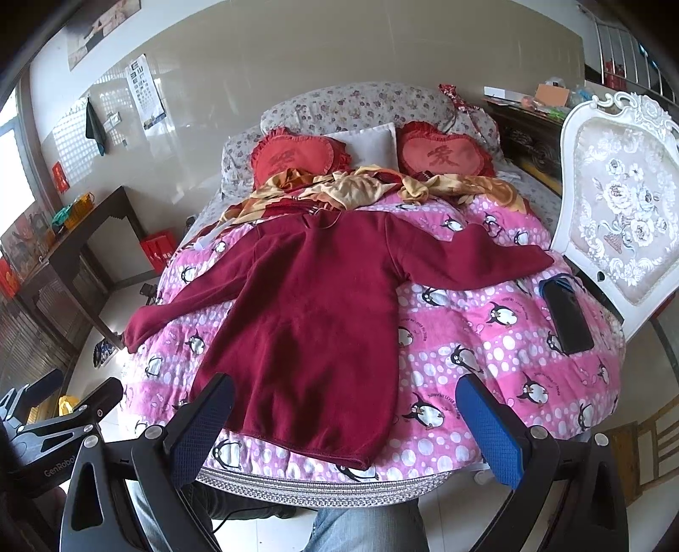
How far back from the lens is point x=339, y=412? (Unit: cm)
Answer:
32.8 centimeters.
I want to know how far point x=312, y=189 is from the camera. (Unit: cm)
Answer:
67.5 centimeters.
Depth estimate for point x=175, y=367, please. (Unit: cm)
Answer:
41.4 centimeters.
